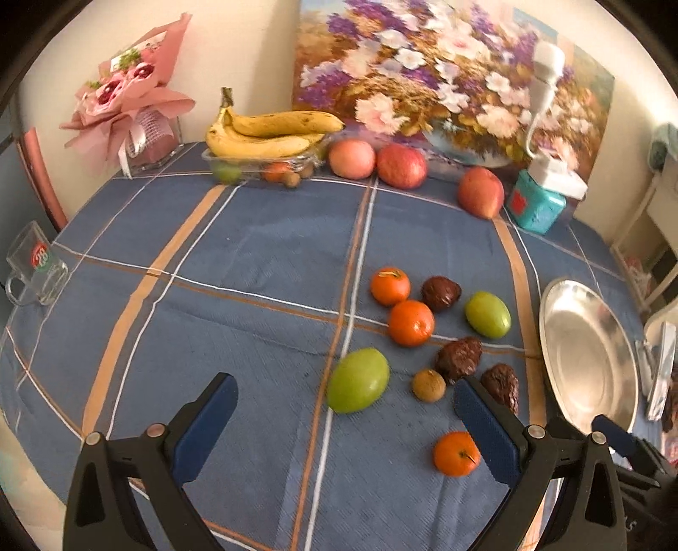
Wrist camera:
Compute the depth of the surface at column 220, row 270 in camera coordinates.
It's 25 centimeters away.
For the log: distance between the surface at column 371, row 260 and the surface at column 220, row 270?
I'd say 16 centimeters.
What's the z-distance of the surface at column 371, row 260 from the camera?
Approximately 27 centimeters.
From the camera's point of view, which is nearer: the surface at column 429, row 494 or the surface at column 523, row 372?
The surface at column 429, row 494 is closer to the camera.
Range to the surface at column 497, row 187?
The camera is 30 centimeters from the surface at column 497, row 187.
Q: distance between the surface at column 265, row 218 and the surface at column 429, row 494?
Straight line: 33 centimeters.
Give me the depth of the surface at column 331, row 276.
About 26 centimeters.
